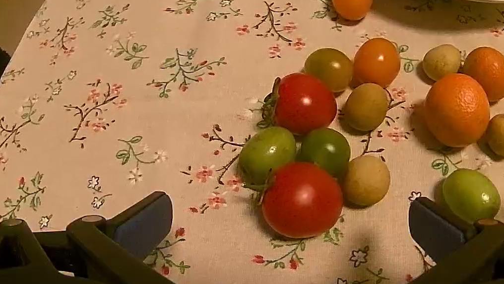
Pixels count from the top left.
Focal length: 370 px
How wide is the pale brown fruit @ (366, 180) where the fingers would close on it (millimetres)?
Maybe 24 millimetres.
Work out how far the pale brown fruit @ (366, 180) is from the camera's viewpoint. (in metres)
Its depth is about 0.187 metres.
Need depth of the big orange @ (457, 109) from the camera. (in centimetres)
That's 19.1 centimetres.
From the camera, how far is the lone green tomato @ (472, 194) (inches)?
Somewhere near 6.9 inches.
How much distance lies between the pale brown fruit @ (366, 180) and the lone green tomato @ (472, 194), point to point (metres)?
The distance is about 0.058 metres.
